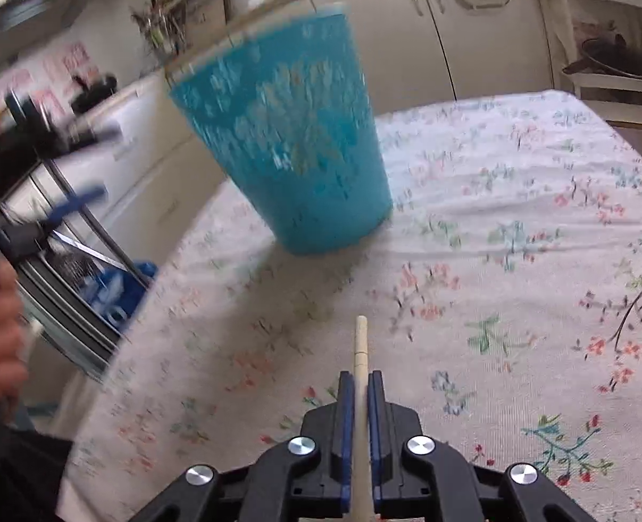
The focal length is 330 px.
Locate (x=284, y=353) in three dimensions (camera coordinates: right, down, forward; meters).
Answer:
(-0.022, 0.055, 0.190)

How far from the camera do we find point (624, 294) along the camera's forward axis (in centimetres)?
11.5

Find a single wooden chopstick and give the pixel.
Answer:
[361, 351]

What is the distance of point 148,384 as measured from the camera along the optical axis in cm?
22.1

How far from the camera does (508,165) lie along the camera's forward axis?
0.235 m

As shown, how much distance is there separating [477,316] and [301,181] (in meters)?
0.131

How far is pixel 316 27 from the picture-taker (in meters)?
0.149

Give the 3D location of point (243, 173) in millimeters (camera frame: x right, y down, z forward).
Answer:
(-51, -57, 206)

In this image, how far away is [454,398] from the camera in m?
0.127

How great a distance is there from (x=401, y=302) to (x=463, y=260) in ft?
0.154

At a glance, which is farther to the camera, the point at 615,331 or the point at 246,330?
the point at 246,330

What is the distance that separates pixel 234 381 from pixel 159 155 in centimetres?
136.1

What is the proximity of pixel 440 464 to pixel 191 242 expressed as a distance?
1.198 feet

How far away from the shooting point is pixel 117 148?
3.474ft

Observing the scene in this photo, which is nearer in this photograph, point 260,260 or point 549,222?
point 549,222

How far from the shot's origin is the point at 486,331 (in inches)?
5.68

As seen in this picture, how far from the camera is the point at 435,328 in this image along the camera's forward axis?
159 millimetres

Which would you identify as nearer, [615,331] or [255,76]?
[615,331]

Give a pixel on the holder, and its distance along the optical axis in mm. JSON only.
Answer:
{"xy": [289, 148], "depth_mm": 188}
